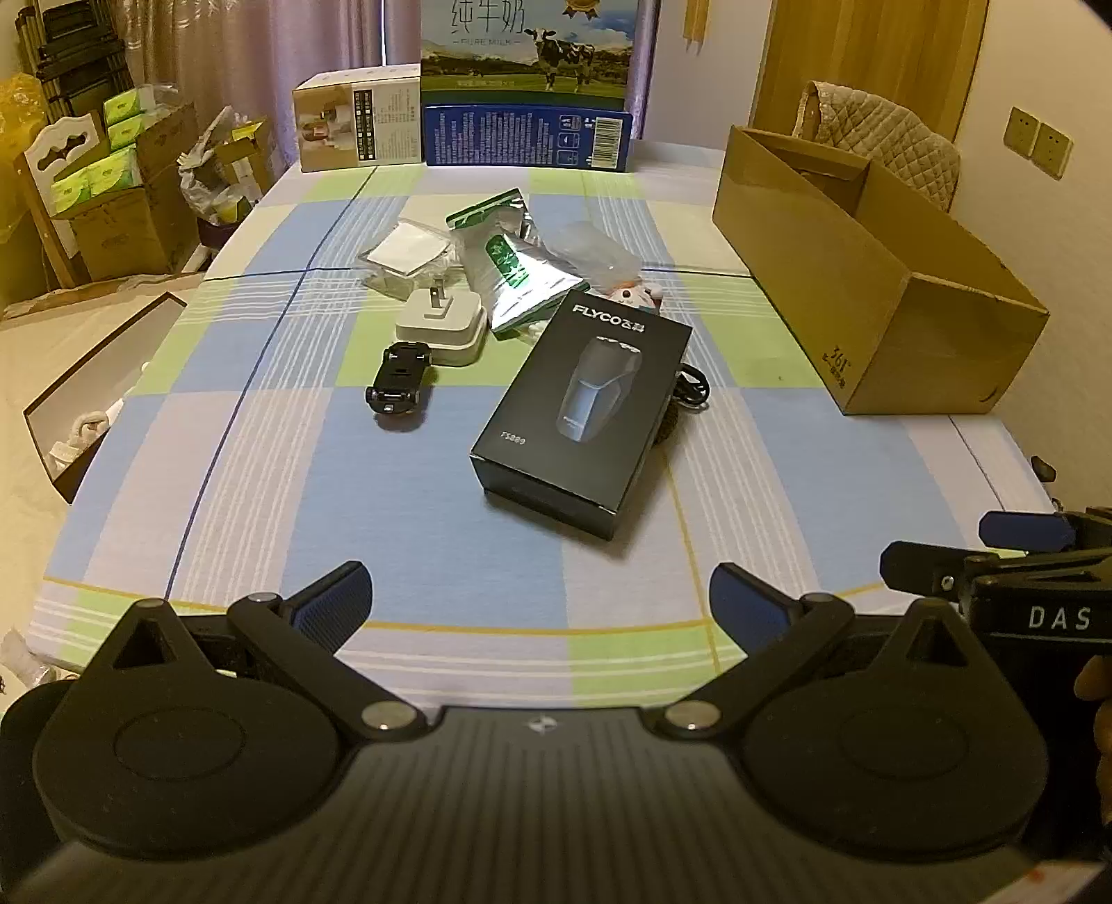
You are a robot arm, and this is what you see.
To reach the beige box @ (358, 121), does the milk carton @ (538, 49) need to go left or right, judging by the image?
Left
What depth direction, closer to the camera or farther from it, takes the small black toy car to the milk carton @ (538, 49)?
Farther
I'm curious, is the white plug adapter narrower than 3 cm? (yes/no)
No
